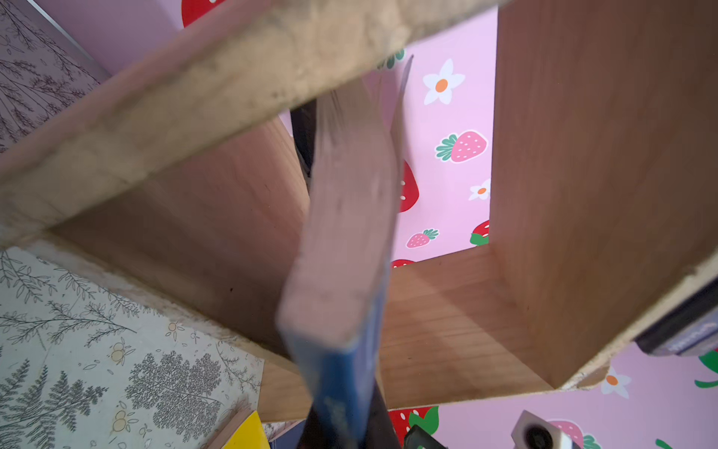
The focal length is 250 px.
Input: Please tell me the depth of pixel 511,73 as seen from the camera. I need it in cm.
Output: 20.5 cm
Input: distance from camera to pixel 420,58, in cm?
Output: 36.2 cm
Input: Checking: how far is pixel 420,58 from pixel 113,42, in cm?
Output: 39.8 cm
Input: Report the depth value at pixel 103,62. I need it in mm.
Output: 327 mm
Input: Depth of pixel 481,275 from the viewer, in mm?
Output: 387 mm
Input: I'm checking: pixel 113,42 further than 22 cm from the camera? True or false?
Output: true
